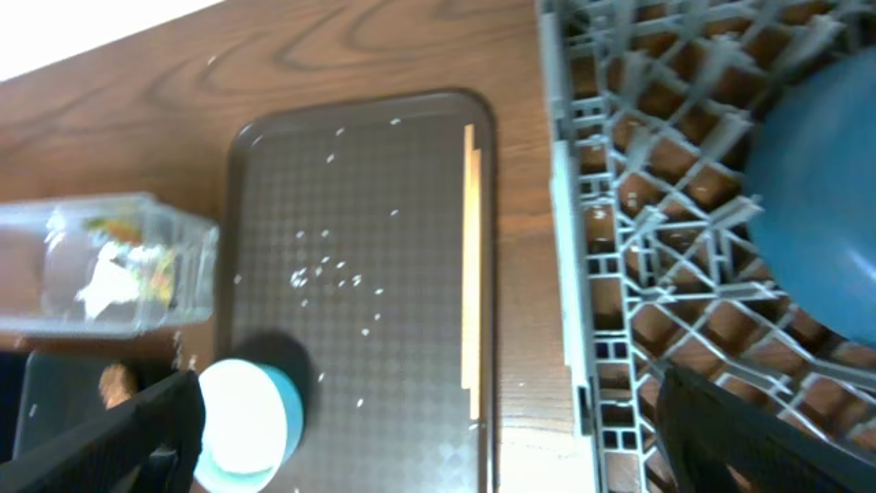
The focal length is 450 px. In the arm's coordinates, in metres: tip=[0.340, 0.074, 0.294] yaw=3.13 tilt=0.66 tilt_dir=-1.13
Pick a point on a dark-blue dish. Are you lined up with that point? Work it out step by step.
Dark-blue dish: at (821, 219)
Spot straight below the gripper: (549, 340)
Error right in the picture ≈ 0.159 m
Error up in the picture ≈ 0.075 m
Picture right, in the arm's axes = (cos(yaw), sin(yaw)) = (cos(3.13), sin(3.13)) = (-1.000, 0.012)
Picture up, in the arm's axes = (-sin(yaw), cos(yaw)) = (-0.012, -1.000)
Move = error right * picture right + error up * picture up = 0.159 * (-1.000, 0.012) + 0.075 * (-0.012, -1.000) = (-0.160, -0.073) m
Goal = tip + move = (0.340, 0.074) + (-0.160, -0.073) = (0.180, 0.001) m
Distance to move = sqrt((-0.160)^2 + (-0.073)^2) = 0.176 m
Lined up (within 0.02 m)? 0.176 >= 0.02, so no
